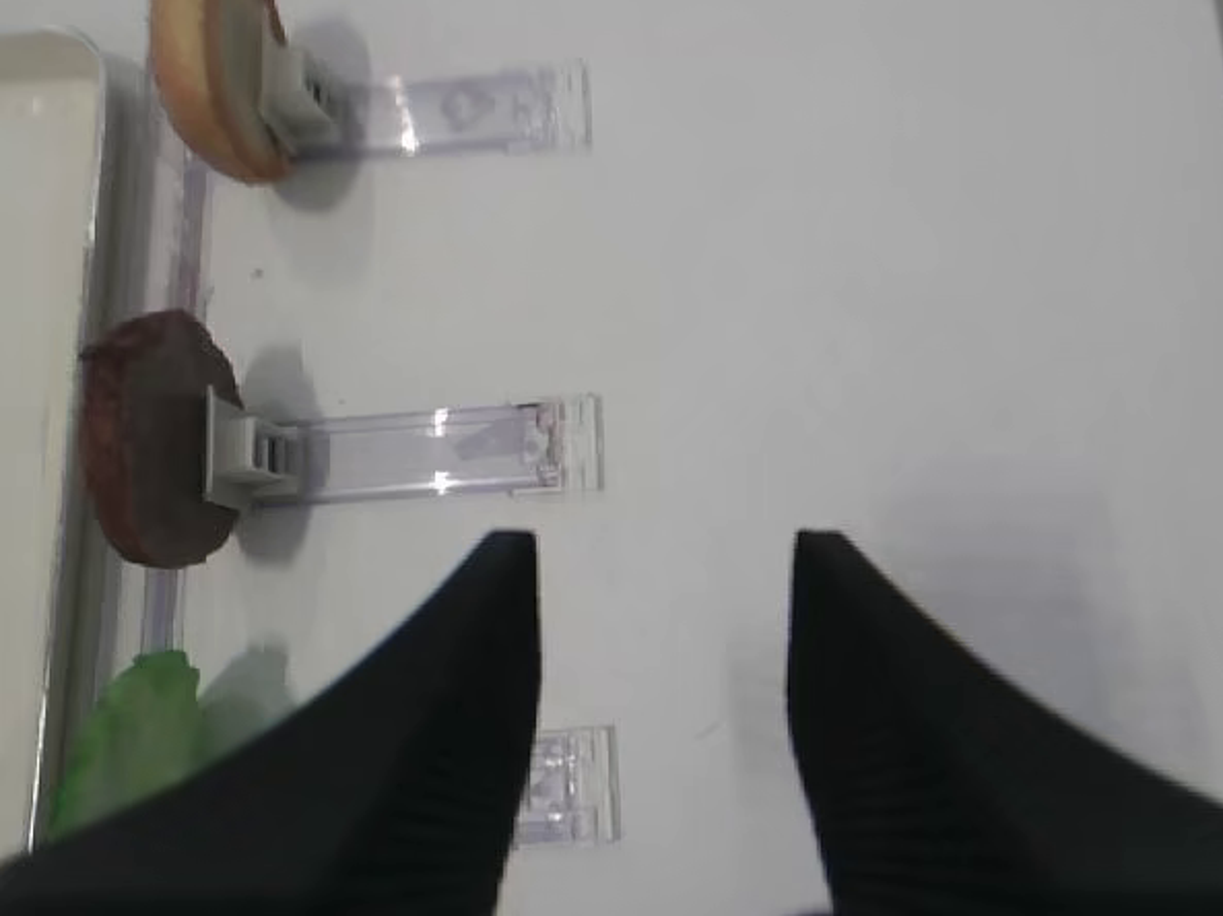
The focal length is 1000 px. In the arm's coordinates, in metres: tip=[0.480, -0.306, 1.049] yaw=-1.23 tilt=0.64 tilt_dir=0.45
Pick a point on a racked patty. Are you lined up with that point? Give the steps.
Racked patty: pixel (151, 440)
Going straight down, the gripper lands at: (713, 636)
Offset right in the image ≈ -0.179 m
Offset up in the image ≈ 0.060 m
Image right, in the arm's axes = (cos(yaw), sin(yaw)) = (cos(-1.23), sin(-1.23)) = (0.334, -0.942)
Image up, in the arm's axes = (-sin(yaw), cos(yaw)) = (0.942, 0.334)
Move = offset right · image right + offset up · image up = -0.179 · (0.334, -0.942) + 0.060 · (0.942, 0.334) = (-0.003, 0.189) m
Target = tip + move = (0.480, -0.306) + (-0.003, 0.189) = (0.477, -0.117) m
Length of the move = √((-0.003)² + 0.189²) = 0.189 m
Lined up (within 0.02 m)? 0.189 ≥ 0.02, so no
